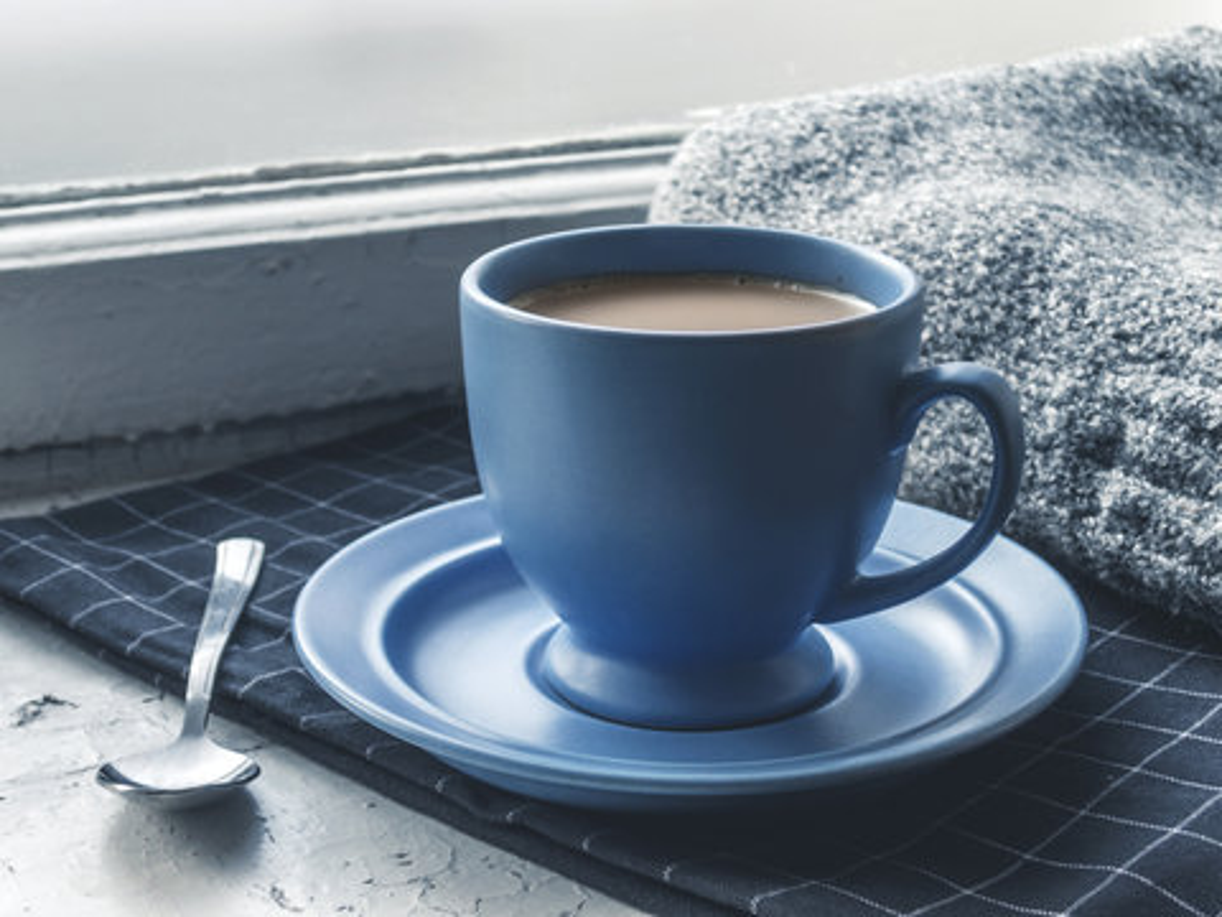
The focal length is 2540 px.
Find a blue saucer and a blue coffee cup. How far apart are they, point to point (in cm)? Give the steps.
Blue saucer: pixel (515, 734), depth ≈ 48.7 cm
Blue coffee cup: pixel (706, 469), depth ≈ 46.8 cm
Gap across the image ≈ 6.2 cm
Depth gap = 48.7 - 46.8 = 1.9 cm
Total distance = √(gap across the image² + depth gap²) = √(6.2² + 1.9²) = 6.5 cm
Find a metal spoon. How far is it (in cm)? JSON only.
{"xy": [192, 745], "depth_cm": 50.2}
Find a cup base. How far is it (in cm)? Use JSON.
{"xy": [691, 686], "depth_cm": 49.8}
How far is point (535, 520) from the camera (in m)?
0.489
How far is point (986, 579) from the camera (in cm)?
53.9
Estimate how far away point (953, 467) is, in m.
0.588
